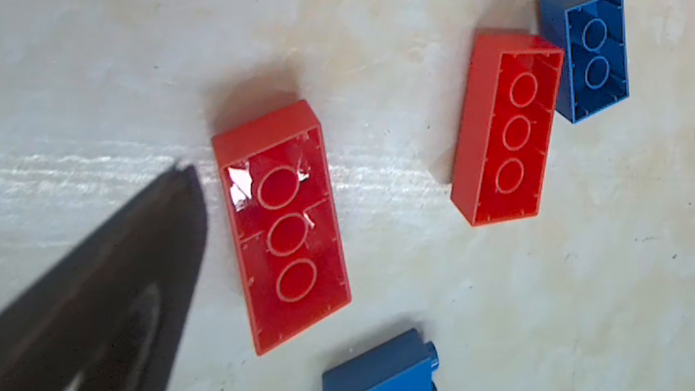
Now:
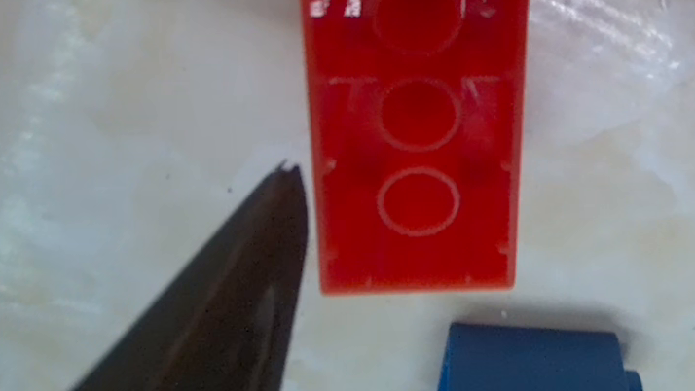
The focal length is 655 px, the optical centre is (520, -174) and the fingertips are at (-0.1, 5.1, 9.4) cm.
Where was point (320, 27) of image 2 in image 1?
[237, 213]
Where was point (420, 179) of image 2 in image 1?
[295, 267]
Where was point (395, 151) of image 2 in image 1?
[280, 258]
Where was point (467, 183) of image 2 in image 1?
[318, 259]
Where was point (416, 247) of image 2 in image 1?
[299, 306]
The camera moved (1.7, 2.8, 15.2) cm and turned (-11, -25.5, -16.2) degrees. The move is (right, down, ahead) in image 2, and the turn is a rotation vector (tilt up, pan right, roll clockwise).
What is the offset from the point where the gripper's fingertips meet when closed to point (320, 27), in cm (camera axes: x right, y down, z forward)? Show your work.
In image 1: (237, 213)
Lens distortion: small
Corrected for the turn = (237, 213) rotated by (11, 25.5, 16.2) degrees = (488, -9)
Parallax in x = 488 - 320 = 168 px
Pixels from centre = 488 - 520 = -32 px
Depth = (focal length · move right - pixels from centre · move ahead) / parallax = (655 · 1.7 - (-32) · 15.2) / 168 = (1113.5 - (-486.4)) / 168 = 1599.9 / 168 = 9.5 cm
Right of the camera ≈ -2.9 cm
Down from the camera ≈ 2.7 cm
Offset = (right, down, depth) - fingertips = (-2.9, 2.7, 9.5) - (-0.1, 5.1, 9.4) = (-2.8, -2.4, 0.1) cm
Between the fingers? no
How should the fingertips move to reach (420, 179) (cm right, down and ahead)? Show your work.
In image 1: (295, 267)
Lens distortion: small, but non-square pixels can throw off triangulation
Depth ≈ 10.4 cm
Right of the camera ≈ -1.6 cm
Down from the camera ≈ 5.3 cm
Offset = (right, down, depth) - fingertips = (-1.6, 5.3, 10.4) - (-0.1, 5.1, 9.4) = (-1.5, 0.2, 1.0) cm
Between the fingers? maybe
